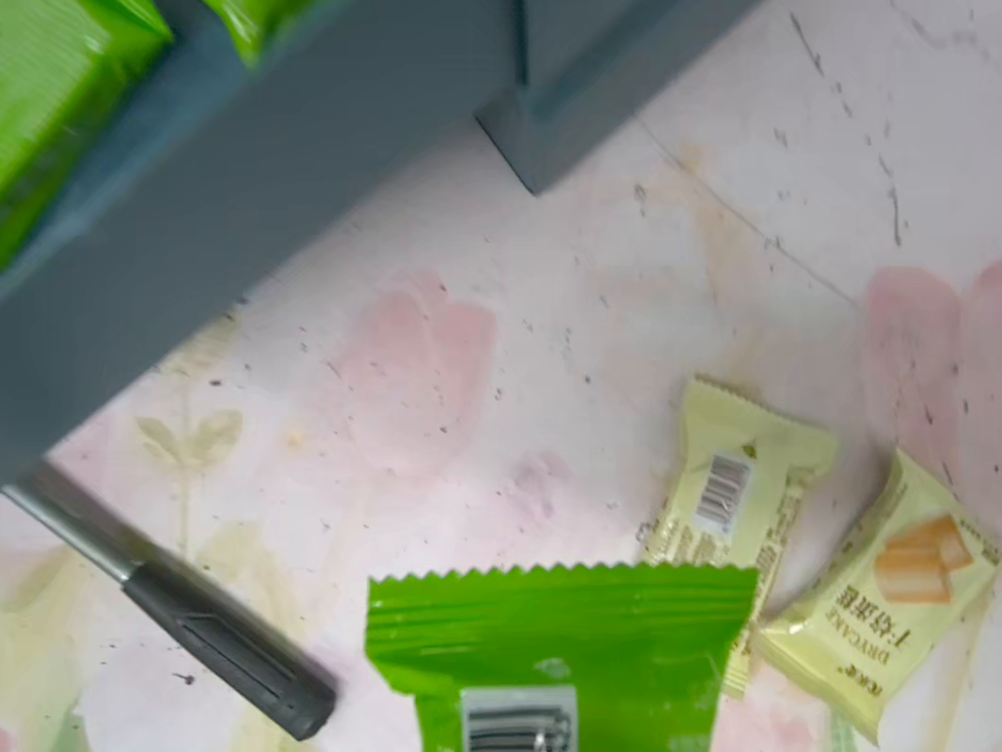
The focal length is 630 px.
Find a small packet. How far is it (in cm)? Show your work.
Location: (913, 568)
Opposite edges: (813, 691), (958, 504)
Size in pixels = √((958 − 813)² + (691 − 504)²) = 237 px
Physical size ≈ 7.7 cm
Depth = focal length × physical size / size in pixels = 630 × 7.7 / 237 = 20.5 cm
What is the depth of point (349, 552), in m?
0.228
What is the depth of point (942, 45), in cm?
21.3
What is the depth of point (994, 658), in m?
0.233
